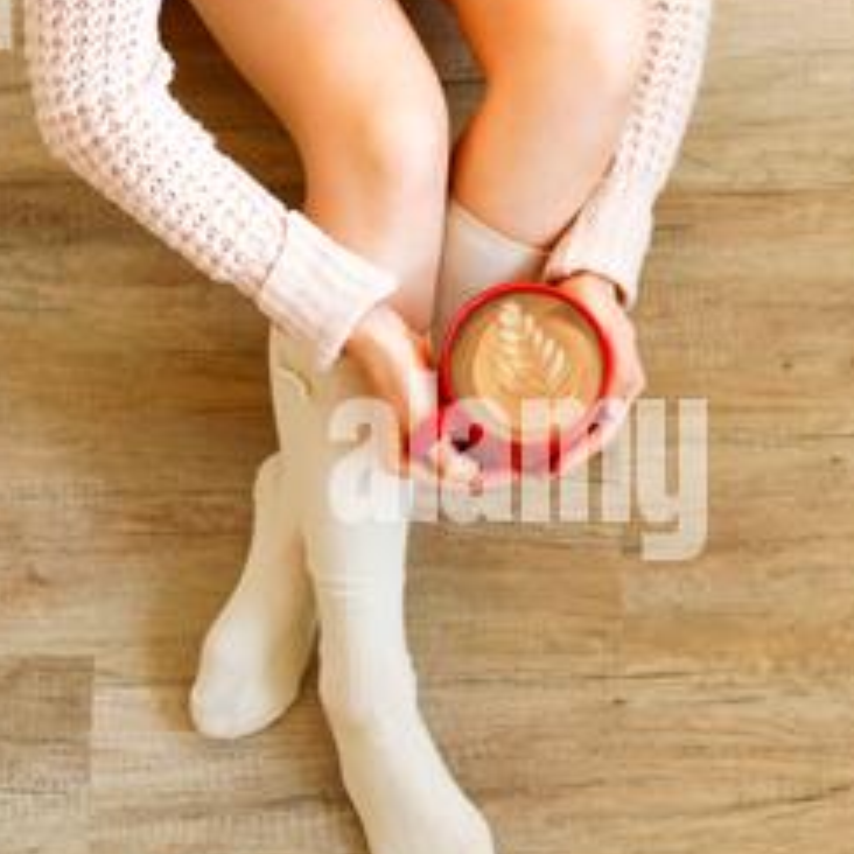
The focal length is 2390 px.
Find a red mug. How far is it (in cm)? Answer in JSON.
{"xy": [523, 379], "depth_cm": 144.7}
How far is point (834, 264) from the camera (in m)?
1.743
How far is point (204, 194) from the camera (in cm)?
145.3
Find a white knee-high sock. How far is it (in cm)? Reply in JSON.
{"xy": [379, 670], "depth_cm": 162.1}
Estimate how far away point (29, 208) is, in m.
1.731
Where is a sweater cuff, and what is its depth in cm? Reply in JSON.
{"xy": [320, 288], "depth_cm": 147.5}
